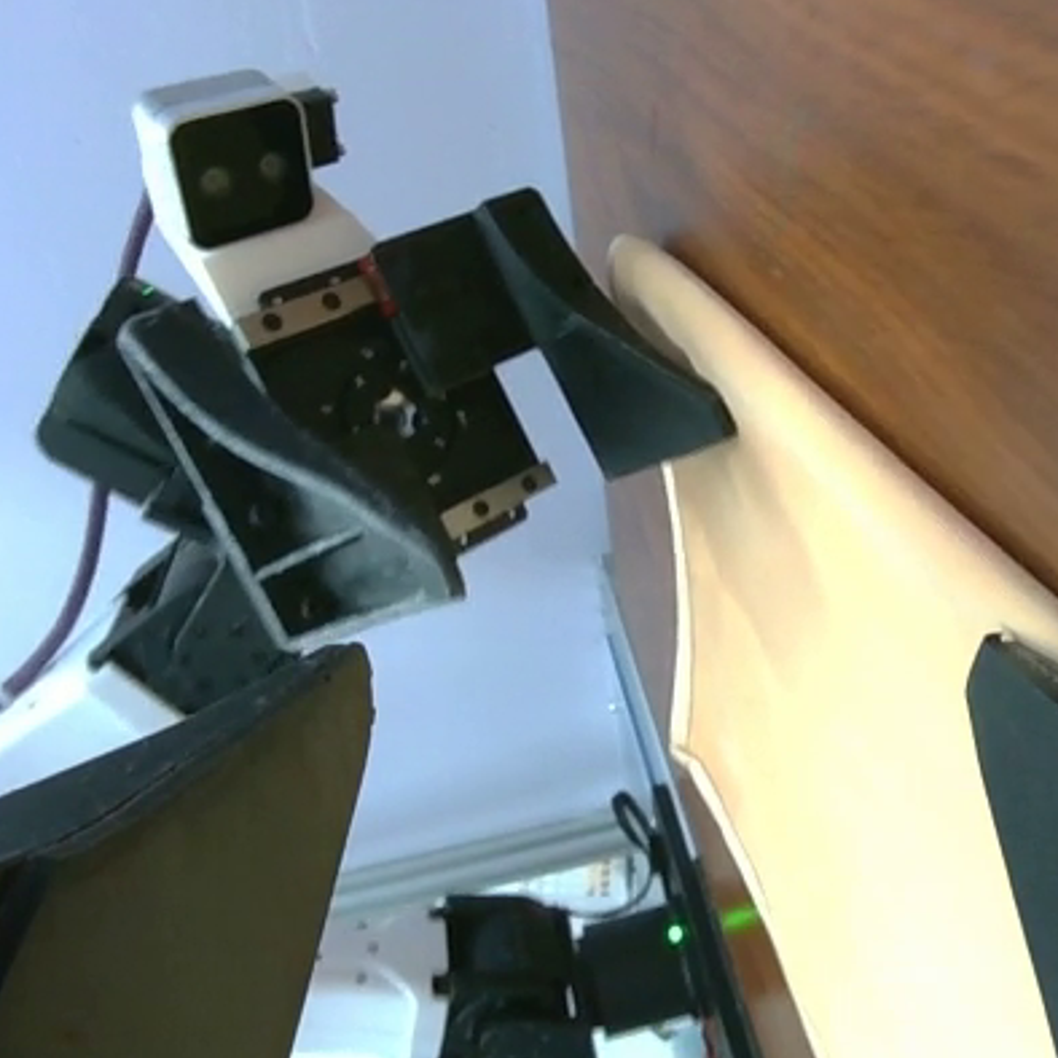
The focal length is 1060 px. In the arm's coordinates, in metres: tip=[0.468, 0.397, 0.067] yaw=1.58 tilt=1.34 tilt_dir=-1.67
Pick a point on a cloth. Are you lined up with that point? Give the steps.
Cloth: pixel (874, 672)
Going straight down, the gripper lands at: (976, 596)
Error right in the picture ≈ -0.030 m
Error up in the picture ≈ -0.056 m
Picture right, in the arm's axes = (cos(yaw), sin(yaw)) = (cos(1.58), sin(1.58)) = (-0.009, 1.000)
Picture up, in the arm's axes = (-sin(yaw), cos(yaw)) = (-1.000, -0.009)
Move = error right × picture right + error up × picture up = -0.030 × (-0.009, 1.000) + (-0.056) × (-1.000, -0.009) = (0.056, -0.029) m
Goal = tip + move = (0.468, 0.397) + (0.056, -0.029) = (0.524, 0.368) m
Length of the move = √(0.056² + (-0.029)²) = 0.063 m
Lined up (within 0.02 m)? 0.063 ≥ 0.02, so no
